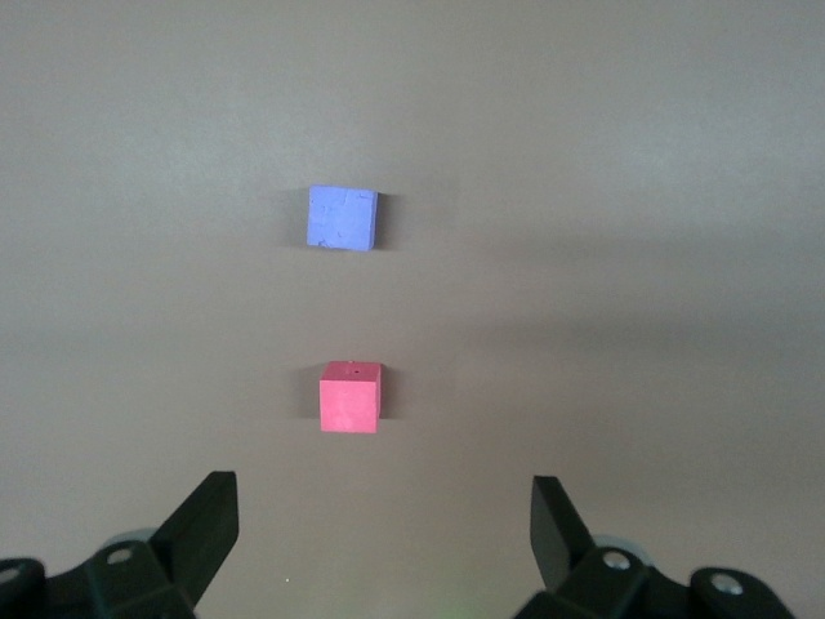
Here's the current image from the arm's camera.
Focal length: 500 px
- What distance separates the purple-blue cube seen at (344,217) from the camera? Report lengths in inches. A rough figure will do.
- Depth: 19in.
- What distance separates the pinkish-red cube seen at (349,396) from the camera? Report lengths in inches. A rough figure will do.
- Depth: 21in.
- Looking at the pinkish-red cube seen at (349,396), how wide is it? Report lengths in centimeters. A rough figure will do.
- I'd put it at 7cm.
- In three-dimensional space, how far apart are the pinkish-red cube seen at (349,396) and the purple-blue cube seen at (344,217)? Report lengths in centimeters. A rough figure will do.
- My estimate is 19cm.
